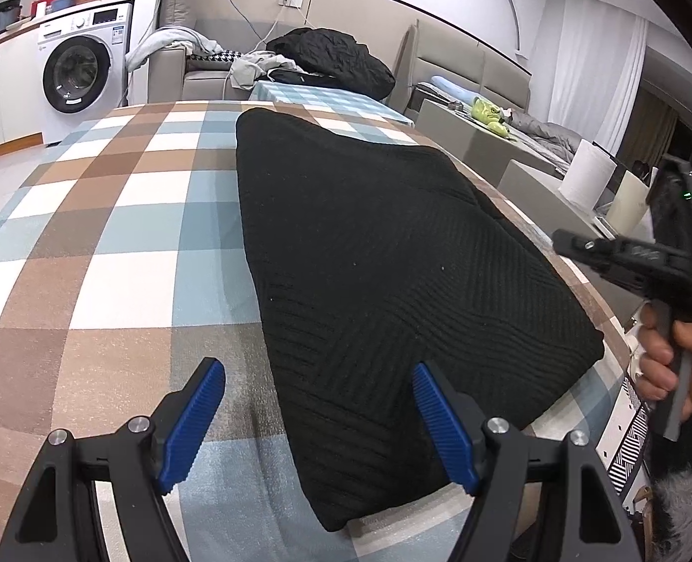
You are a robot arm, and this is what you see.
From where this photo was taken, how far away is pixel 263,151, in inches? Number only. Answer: 10.8
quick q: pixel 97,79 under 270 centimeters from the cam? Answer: Yes.
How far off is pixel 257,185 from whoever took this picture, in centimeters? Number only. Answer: 22.8
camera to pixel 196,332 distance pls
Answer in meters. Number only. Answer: 0.154
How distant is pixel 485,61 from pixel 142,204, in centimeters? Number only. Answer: 391.2
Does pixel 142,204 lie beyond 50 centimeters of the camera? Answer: No.
